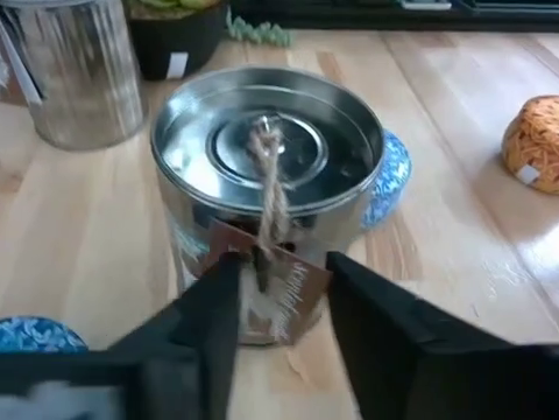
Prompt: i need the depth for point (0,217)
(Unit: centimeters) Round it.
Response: Approximately 19 cm

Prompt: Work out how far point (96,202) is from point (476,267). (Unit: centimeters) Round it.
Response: Approximately 21 cm

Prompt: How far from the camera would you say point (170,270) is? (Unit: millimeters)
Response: Approximately 184 mm

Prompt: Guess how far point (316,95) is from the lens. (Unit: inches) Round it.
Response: Approximately 5 in

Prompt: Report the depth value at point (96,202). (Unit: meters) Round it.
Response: Approximately 0.21 m

